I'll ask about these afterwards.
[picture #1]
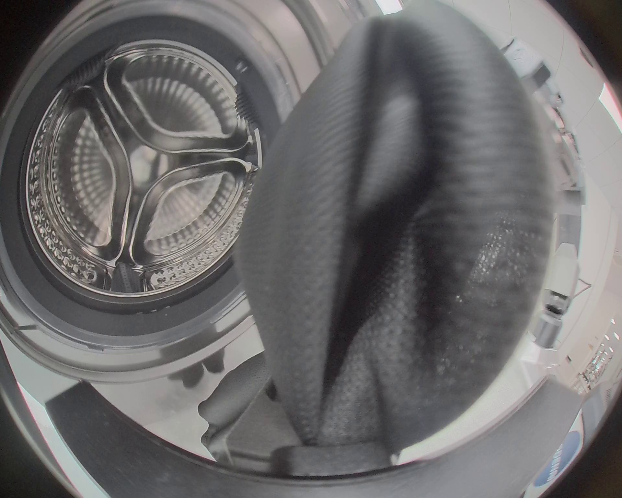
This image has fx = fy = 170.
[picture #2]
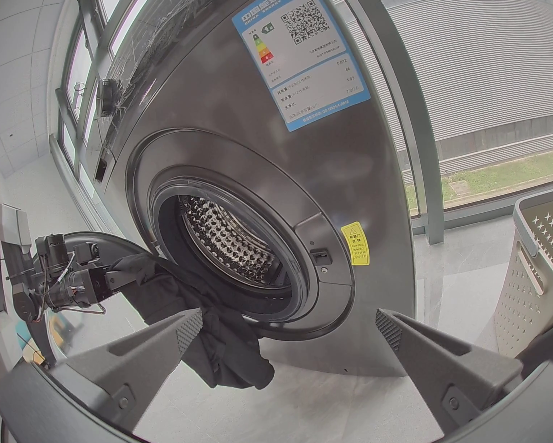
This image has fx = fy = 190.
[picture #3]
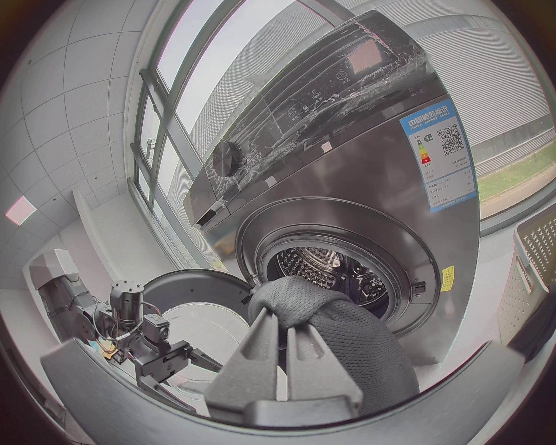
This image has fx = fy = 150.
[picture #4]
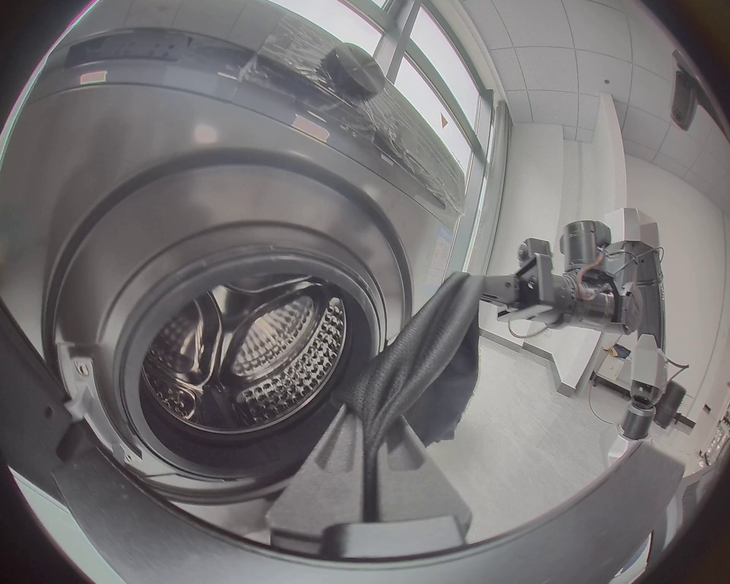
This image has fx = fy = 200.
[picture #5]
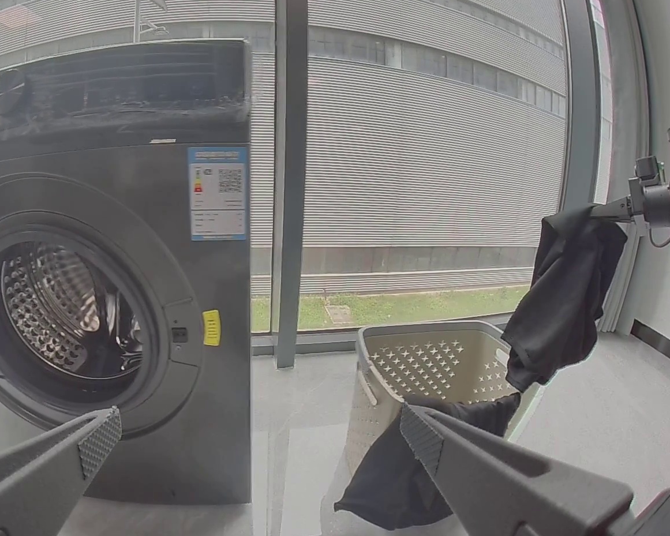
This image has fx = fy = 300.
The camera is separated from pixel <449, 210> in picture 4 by 30.7 centimeters.
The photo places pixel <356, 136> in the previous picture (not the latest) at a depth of 15.1 centimeters.
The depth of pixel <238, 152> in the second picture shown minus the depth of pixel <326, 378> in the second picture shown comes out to -26.7 centimeters.
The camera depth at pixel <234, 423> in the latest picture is 44.0 centimeters.
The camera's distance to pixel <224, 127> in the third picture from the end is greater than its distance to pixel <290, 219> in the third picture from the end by 77.1 centimeters.
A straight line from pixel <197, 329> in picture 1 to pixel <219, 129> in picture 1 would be 41.7 centimeters long.
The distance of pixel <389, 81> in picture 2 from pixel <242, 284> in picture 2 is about 76.0 centimeters.
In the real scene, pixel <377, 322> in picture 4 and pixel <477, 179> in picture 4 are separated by 221.9 centimeters, point to point.
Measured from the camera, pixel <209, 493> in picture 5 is 49.1 centimeters away.
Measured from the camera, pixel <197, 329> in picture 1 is 17.9 centimeters away.
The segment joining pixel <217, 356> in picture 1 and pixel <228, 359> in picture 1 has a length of 3.6 centimeters.
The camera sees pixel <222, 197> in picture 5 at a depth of 32.2 centimeters.
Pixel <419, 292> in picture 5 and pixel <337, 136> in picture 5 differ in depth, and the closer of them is pixel <337, 136> in picture 5.
